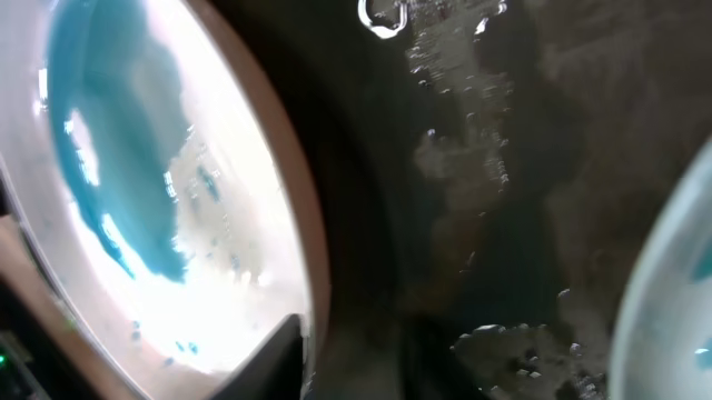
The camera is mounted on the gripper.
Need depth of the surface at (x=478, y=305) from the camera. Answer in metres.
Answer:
Around 0.085 metres.
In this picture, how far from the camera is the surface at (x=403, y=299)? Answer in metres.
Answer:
Roughly 0.096 metres.
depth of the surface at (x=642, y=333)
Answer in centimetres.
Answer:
I'd estimate 6.8 centimetres.
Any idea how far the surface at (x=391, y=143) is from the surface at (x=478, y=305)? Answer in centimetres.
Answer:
4.3 centimetres or so.
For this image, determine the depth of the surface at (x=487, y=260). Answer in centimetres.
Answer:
It's 8.1 centimetres away.
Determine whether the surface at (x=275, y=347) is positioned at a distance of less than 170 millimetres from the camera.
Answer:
yes
